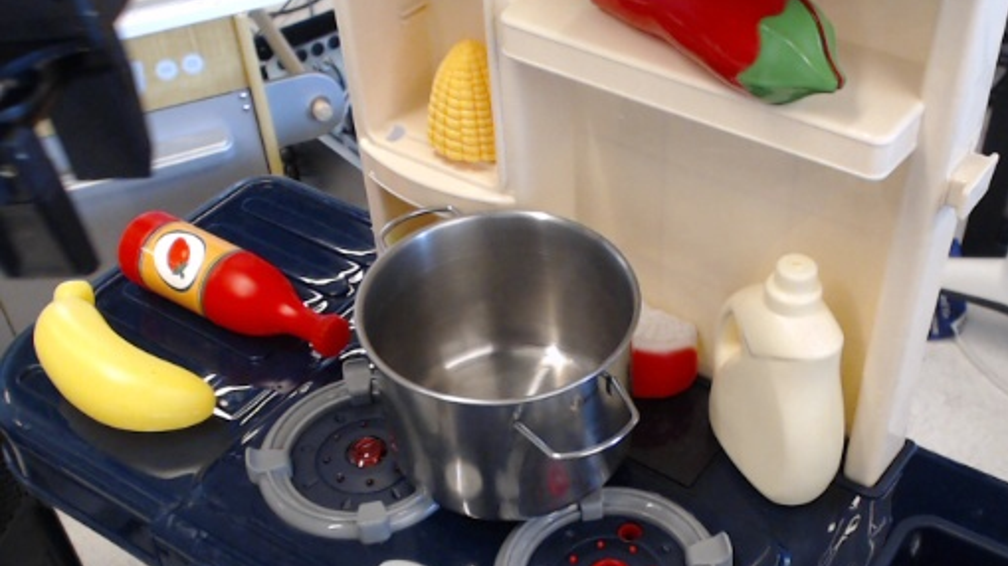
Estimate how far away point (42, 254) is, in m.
0.337
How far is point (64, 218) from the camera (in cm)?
32.8
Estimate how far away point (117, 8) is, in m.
0.317
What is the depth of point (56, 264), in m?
0.340
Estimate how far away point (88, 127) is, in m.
0.369
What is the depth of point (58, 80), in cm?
34.3
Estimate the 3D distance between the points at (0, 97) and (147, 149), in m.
0.056
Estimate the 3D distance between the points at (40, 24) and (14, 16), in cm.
0.6
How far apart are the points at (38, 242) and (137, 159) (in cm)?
5.4
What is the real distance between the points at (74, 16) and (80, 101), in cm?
6.7
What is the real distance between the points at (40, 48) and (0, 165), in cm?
3.1
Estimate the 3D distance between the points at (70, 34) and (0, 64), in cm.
1.8
